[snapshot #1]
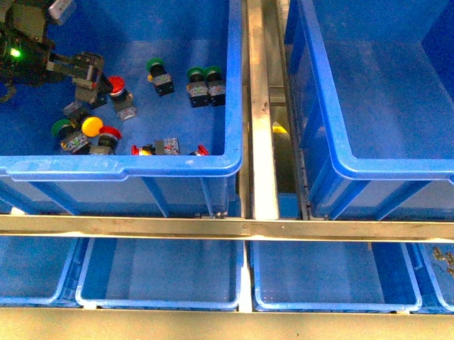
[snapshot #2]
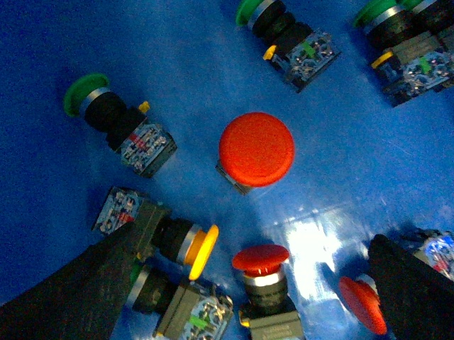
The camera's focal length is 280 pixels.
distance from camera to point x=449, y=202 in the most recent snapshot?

0.204 m

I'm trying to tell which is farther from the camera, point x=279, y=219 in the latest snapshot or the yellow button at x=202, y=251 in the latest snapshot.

point x=279, y=219 in the latest snapshot

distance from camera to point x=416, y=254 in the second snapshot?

0.174 m

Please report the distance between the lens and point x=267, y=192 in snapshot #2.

0.207 m

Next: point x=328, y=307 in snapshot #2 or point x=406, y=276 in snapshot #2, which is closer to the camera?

point x=406, y=276 in snapshot #2

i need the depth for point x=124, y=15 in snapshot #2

0.231 m

